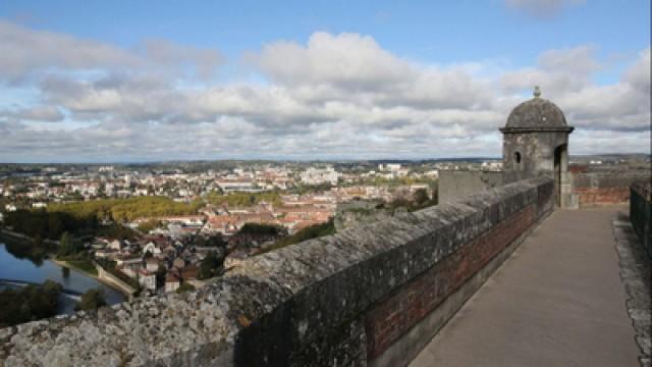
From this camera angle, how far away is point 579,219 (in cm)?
1067

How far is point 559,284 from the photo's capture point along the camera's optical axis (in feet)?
17.9

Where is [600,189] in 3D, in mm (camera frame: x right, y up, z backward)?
(7450, -152, -13516)

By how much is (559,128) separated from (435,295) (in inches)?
372

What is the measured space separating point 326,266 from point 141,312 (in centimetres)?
105

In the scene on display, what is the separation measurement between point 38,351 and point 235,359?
64 centimetres

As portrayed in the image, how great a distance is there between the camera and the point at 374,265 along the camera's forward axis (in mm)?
2902

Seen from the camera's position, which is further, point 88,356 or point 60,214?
point 60,214

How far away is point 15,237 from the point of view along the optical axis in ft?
149

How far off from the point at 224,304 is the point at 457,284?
3132 mm

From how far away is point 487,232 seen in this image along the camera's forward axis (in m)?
5.59

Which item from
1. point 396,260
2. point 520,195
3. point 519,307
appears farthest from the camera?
point 520,195

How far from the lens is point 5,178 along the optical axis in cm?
3003

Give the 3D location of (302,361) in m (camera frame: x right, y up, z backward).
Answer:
(-0.11, -0.81, -2.26)

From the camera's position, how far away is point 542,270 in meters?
6.05

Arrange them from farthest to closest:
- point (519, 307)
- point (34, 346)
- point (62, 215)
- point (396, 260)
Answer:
point (62, 215), point (519, 307), point (396, 260), point (34, 346)

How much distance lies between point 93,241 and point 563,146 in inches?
1915

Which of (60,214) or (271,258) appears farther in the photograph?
(60,214)

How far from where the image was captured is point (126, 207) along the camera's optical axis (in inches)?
2400

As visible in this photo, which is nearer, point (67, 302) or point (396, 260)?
point (396, 260)

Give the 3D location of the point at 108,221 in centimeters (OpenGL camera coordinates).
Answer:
(-2515, -442, -5759)

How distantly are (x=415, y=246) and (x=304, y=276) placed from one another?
1.39 metres

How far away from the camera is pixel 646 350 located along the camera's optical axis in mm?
3740
